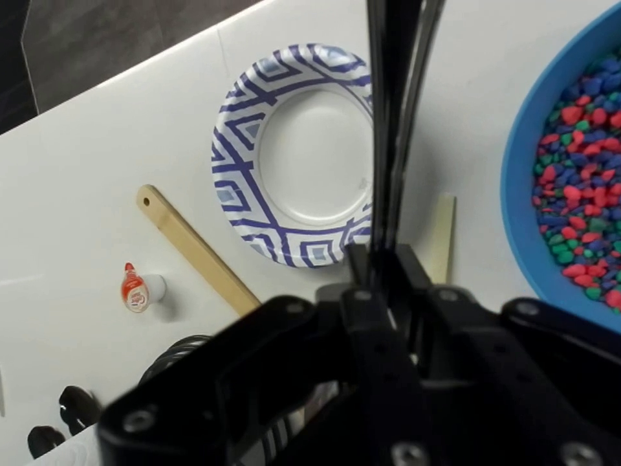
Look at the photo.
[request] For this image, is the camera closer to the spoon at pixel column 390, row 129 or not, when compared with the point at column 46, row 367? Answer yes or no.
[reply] Yes
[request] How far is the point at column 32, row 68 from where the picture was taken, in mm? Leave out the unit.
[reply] 1832
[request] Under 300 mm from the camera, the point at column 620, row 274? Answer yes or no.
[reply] Yes
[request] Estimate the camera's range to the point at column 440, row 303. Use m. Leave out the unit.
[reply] 0.127
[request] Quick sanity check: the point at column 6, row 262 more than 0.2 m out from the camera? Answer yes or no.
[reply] Yes
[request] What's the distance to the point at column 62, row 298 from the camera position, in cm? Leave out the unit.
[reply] 52.8
